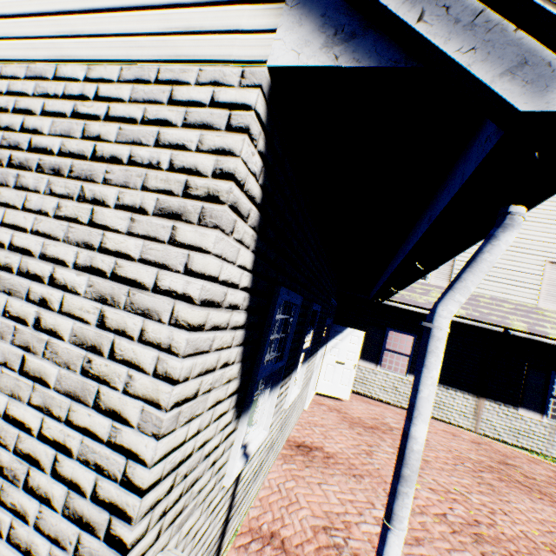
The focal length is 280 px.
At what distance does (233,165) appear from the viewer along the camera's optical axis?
128cm

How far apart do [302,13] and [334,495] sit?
5172mm

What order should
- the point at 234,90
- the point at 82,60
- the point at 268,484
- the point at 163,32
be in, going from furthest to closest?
the point at 268,484 → the point at 82,60 → the point at 163,32 → the point at 234,90

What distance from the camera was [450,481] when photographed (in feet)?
17.3

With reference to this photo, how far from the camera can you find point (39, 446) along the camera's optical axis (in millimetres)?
1322

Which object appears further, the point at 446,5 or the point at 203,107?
the point at 203,107

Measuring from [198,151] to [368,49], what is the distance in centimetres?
87

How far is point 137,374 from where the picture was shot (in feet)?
4.09

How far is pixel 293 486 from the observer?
396 cm

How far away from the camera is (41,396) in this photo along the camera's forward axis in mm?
1363

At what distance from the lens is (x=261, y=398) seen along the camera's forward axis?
3.17m

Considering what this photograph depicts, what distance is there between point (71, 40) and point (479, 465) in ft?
31.4

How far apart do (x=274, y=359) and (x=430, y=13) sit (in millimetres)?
2955

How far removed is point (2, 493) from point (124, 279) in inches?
46.6

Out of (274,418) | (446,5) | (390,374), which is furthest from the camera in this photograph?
(390,374)

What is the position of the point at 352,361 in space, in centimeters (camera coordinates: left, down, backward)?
(-239, 270, -895)

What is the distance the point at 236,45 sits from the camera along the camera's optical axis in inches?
54.3

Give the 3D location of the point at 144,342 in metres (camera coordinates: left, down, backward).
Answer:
(0.60, 0.29, -1.26)

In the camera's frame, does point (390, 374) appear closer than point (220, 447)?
No

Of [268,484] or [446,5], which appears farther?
[268,484]

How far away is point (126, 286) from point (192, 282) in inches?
14.0

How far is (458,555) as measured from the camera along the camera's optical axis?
3402 mm

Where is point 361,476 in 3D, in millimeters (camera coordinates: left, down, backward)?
(-1414, 3347, -4688)
